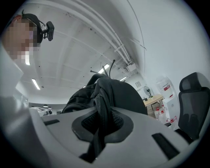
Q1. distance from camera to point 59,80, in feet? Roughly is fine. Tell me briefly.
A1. Measured from the camera, point 59,80 is 9 feet away.

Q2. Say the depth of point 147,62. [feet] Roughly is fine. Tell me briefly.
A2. Point 147,62 lies at roughly 4 feet from the camera.

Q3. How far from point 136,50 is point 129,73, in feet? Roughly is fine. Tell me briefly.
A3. The direct distance between point 129,73 and point 136,50 works out to 8 feet.

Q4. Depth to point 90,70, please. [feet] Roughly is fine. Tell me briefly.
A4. From the lens, point 90,70 is about 10 feet away.

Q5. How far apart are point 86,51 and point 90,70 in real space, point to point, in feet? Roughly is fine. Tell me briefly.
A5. The distance separating point 86,51 and point 90,70 is roughly 4 feet.

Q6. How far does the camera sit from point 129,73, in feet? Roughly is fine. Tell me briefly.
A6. From the lens, point 129,73 is about 12 feet away.

